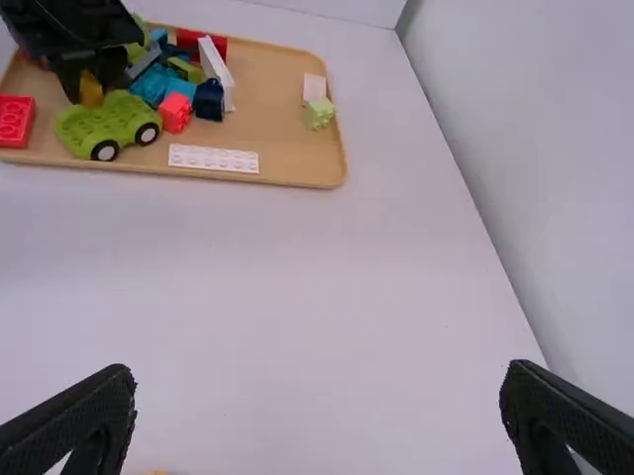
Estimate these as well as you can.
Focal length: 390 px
<question>Fingertips to the light green block @ [319, 113]: how far?</question>
<answer>0.445 m.</answer>
<question>How far ahead along the tool axis is the green car @ [107, 123] from the TCP?</question>
<answer>0.337 m.</answer>
<question>For a student exercise: find the displacement, in the gripper frame, from the fingertips to the dark blue block @ [209, 99].</question>
<answer>0.127 m left, 0.026 m up and 0.401 m forward.</answer>
<question>Along the approach direction, how far is the long white block @ [213, 159] past the fingertips?</question>
<answer>0.351 m.</answer>
<question>left or right to line up w/ the long white block @ [213, 159]?</question>
<answer>Left.</answer>
<question>With respect to the gripper, is the green car @ [107, 123] located on the left or on the right?</question>
<answer>Left.</answer>
